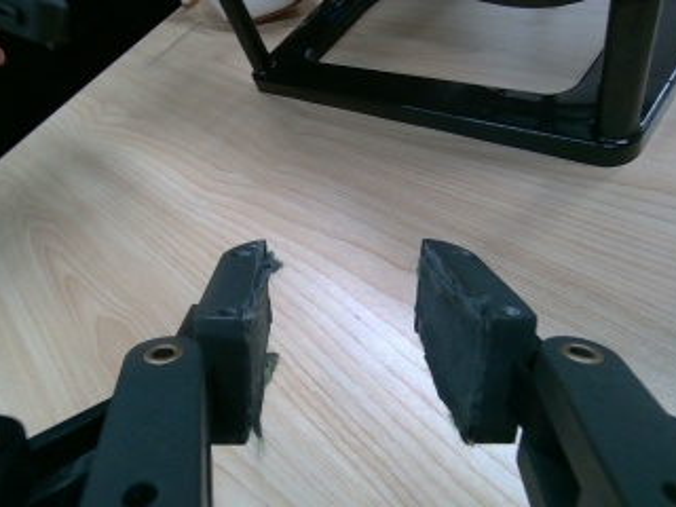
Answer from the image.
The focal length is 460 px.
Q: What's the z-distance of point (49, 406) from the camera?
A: approximately 24.7cm
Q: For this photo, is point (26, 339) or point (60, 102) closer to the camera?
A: point (26, 339)
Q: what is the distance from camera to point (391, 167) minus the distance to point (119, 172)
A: approximately -10.1cm
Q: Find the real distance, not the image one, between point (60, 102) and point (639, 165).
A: approximately 59.4cm
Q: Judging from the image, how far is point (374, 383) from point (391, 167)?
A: approximately 12.6cm
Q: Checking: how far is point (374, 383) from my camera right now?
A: approximately 19.6cm
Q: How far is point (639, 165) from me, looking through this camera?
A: approximately 21.5cm
